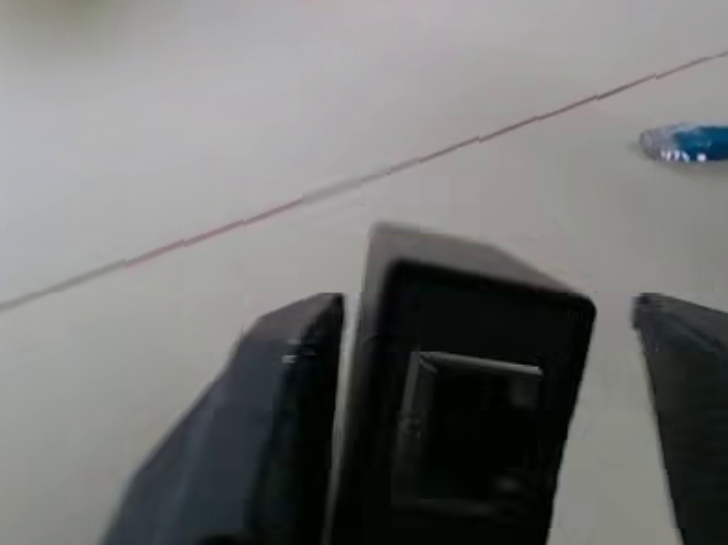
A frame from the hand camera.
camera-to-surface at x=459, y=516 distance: 7.6 cm
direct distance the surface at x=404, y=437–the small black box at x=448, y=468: 0.6 cm
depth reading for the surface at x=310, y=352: 8.1 cm
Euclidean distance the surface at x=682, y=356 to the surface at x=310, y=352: 4.3 cm
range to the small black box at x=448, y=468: 7.6 cm
